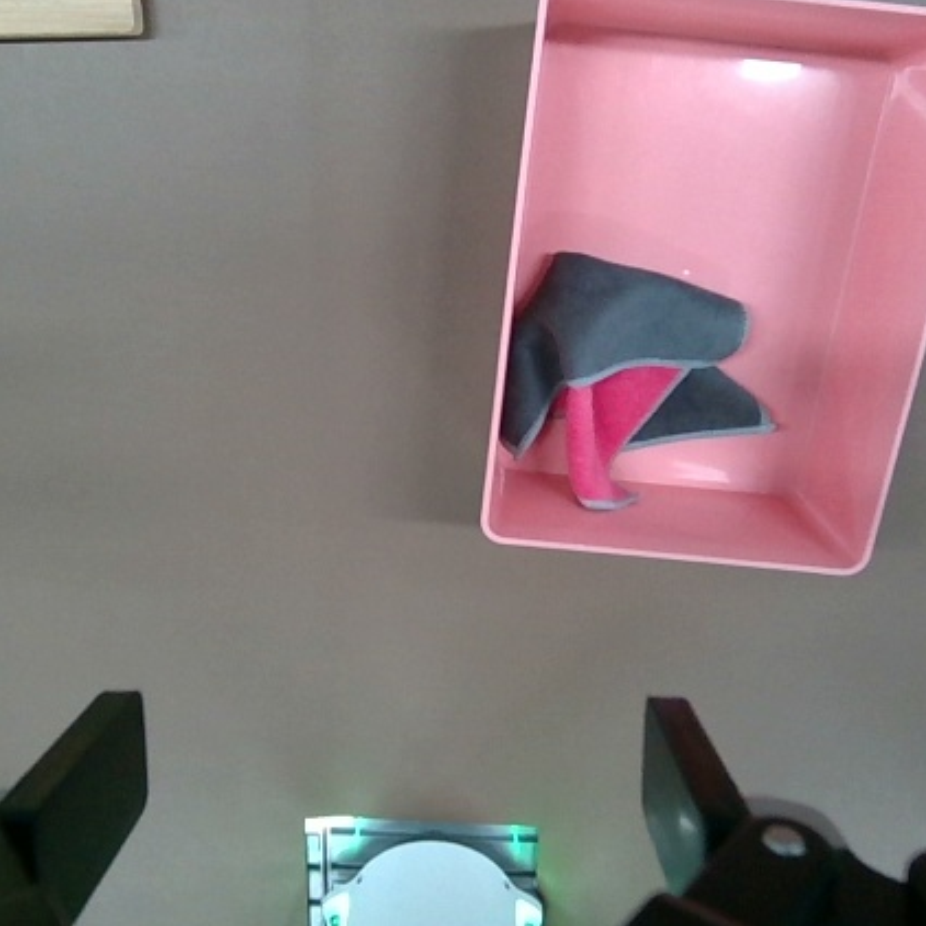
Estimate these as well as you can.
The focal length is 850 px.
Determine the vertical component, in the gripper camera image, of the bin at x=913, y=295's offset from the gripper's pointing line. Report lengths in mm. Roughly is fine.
up 86
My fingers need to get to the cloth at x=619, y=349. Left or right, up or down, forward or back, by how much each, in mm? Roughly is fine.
right 119 / up 51 / forward 399
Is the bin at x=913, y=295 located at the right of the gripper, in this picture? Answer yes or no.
Yes
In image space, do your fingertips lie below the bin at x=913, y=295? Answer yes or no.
Yes
